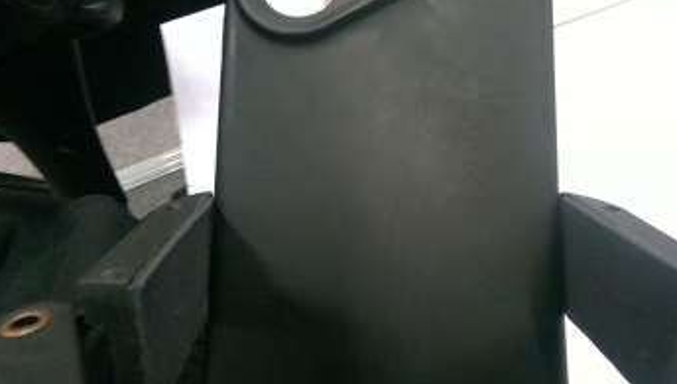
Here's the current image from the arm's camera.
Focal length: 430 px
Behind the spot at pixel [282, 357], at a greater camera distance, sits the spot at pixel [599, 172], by 16.7 cm.
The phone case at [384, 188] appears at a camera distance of 8.0 cm.
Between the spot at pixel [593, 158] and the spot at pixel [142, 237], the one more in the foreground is the spot at pixel [142, 237].
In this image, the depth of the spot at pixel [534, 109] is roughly 8.2 cm.
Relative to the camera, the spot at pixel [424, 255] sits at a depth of 7.8 cm.
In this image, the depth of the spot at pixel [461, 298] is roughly 7.7 cm.
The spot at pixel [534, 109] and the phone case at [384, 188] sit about 3.3 cm from each other.
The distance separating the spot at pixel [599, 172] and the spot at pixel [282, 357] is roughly 23.7 cm.
